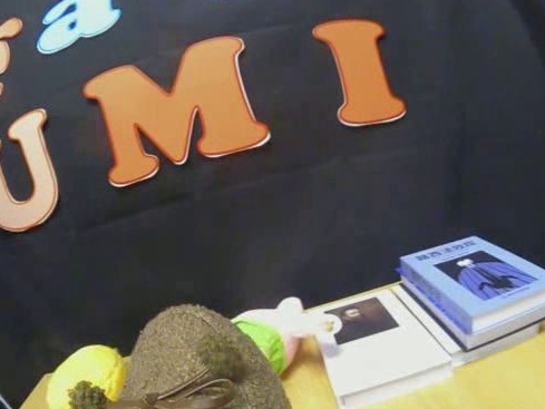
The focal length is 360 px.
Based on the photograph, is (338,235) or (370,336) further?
(338,235)

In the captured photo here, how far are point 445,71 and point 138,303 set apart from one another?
96.2 centimetres

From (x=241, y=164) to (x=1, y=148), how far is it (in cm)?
59.7

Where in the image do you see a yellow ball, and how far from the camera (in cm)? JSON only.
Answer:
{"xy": [84, 373], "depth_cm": 49.1}

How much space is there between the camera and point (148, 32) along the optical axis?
0.713 metres

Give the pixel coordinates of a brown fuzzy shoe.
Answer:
(193, 389)

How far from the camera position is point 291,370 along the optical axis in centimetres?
50.1

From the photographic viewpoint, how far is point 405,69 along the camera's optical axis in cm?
76.5

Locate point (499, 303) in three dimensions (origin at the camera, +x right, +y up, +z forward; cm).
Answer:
(28.3, -12.6, 37.4)

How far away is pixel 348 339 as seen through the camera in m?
0.501

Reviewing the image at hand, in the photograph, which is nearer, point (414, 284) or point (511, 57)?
point (414, 284)

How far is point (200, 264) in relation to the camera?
2.554 ft

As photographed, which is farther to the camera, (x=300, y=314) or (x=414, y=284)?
(x=414, y=284)

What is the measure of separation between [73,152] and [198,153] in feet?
0.946

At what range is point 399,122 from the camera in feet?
2.558

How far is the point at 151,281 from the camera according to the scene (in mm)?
772

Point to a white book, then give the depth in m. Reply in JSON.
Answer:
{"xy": [378, 344], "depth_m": 0.465}

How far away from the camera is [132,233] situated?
2.488 feet

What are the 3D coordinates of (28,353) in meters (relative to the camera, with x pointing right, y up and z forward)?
(-0.683, -0.412, 0.756)

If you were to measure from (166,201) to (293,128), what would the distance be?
1.039 feet
